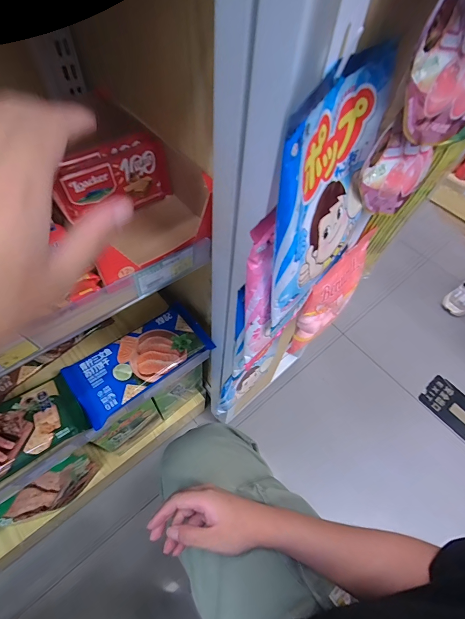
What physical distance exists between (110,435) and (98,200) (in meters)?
0.456

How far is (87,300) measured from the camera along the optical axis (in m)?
0.293

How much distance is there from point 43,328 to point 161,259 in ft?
0.403

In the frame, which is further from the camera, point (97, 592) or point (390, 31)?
point (97, 592)

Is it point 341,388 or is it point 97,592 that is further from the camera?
point 341,388

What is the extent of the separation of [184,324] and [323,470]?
847mm

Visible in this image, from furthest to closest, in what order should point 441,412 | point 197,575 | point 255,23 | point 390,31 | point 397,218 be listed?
point 441,412, point 197,575, point 397,218, point 390,31, point 255,23

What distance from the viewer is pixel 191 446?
52.3cm

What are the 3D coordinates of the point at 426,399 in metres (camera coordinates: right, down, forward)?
(0.640, 0.299, 1.040)

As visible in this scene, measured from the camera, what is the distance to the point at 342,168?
24.2 centimetres

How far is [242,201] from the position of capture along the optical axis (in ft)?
0.881

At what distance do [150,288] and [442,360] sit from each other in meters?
1.329

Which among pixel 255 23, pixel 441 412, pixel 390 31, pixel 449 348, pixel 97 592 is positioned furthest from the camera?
pixel 449 348

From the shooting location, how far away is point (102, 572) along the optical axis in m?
0.778

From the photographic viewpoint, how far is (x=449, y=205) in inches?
61.20

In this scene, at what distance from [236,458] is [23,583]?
2.257 ft

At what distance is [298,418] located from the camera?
1.091 metres

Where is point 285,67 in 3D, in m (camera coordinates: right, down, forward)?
(0.029, -0.132, 0.172)

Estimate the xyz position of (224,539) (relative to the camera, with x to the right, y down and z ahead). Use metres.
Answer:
(-0.010, 0.289, 0.395)

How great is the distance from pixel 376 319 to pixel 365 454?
1.791 feet

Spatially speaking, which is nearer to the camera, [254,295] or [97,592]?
[254,295]

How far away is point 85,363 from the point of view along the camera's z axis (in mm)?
485

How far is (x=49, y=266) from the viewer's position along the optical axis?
0.526 ft
